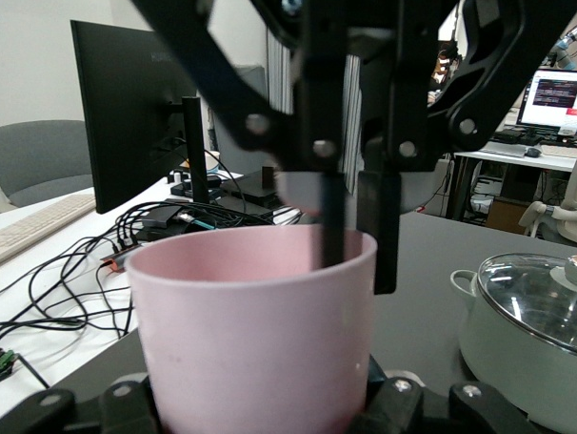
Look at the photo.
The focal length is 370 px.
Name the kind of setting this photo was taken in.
An office or lab workspace
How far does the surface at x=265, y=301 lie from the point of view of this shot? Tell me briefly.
The depth is 77 mm.
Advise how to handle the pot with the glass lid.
Keep it level so the lid stays on
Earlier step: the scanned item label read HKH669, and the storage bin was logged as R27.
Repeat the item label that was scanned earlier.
The scanned item label was HKH669.
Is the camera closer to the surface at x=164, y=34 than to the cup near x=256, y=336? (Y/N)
N
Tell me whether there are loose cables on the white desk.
Yes, there are loose cables on the white desk.
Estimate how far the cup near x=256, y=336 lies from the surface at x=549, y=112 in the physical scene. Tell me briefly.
About 2591 mm.
